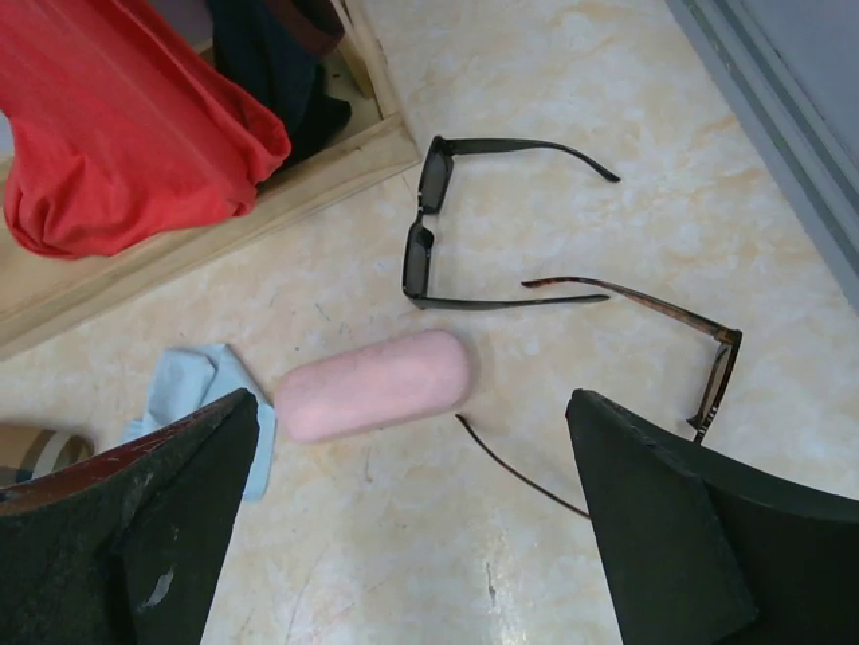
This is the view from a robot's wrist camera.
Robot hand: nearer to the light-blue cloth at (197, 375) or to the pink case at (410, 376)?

The pink case is nearest.

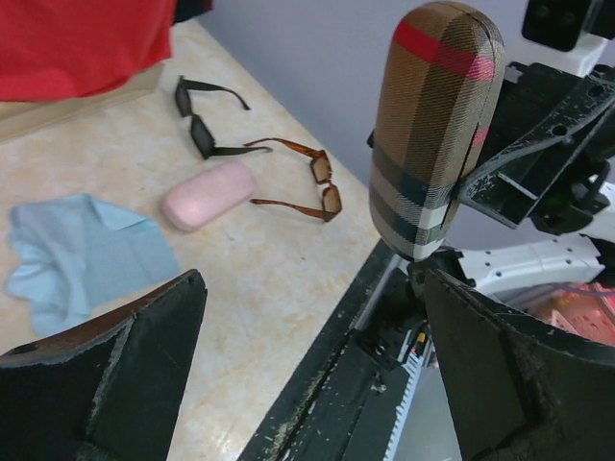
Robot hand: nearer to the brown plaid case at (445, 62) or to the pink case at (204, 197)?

The brown plaid case is nearest.

